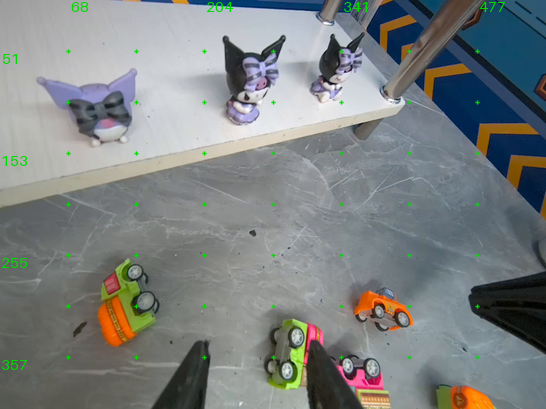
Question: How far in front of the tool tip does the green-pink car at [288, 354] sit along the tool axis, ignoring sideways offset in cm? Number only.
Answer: 6.0

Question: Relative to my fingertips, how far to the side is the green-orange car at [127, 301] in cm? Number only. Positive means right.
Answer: -9.0

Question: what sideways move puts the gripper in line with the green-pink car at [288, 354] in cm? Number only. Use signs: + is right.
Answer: +2.5

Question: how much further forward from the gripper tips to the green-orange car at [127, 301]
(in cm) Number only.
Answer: 6.9

